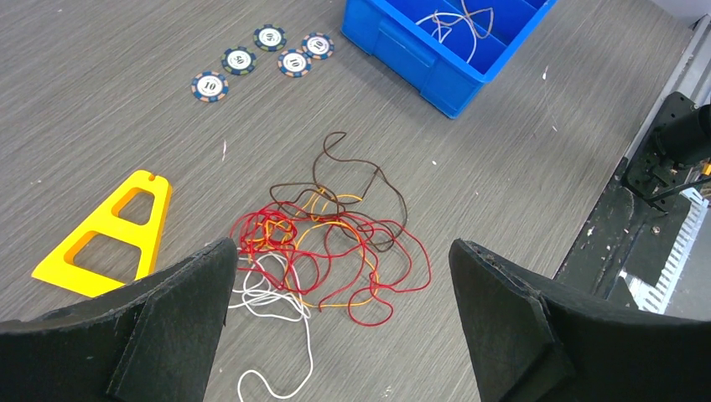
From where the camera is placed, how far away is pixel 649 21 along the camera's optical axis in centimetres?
58.8

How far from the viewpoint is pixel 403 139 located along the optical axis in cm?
43.8

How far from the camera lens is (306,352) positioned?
346mm

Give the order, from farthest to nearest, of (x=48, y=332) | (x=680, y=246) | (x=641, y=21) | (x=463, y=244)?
(x=641, y=21), (x=680, y=246), (x=463, y=244), (x=48, y=332)

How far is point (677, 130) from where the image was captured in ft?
1.54

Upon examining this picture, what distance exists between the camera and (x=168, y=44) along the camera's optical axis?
1.387 feet

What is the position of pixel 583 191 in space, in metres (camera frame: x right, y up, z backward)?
(0.293, 0.014, -0.460)

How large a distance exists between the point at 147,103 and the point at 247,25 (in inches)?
6.16

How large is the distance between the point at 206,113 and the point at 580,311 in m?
0.41

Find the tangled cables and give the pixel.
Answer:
(277, 230)

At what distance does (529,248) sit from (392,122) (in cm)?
22.0

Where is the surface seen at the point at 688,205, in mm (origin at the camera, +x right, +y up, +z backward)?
(443, -5, -477)

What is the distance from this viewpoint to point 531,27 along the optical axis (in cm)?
41.5

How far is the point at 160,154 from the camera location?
38.1 cm

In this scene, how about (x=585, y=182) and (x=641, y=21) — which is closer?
(x=585, y=182)

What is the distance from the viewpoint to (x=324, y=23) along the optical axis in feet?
1.55

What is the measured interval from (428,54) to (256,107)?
204mm

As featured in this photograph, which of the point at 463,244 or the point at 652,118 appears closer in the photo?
the point at 463,244
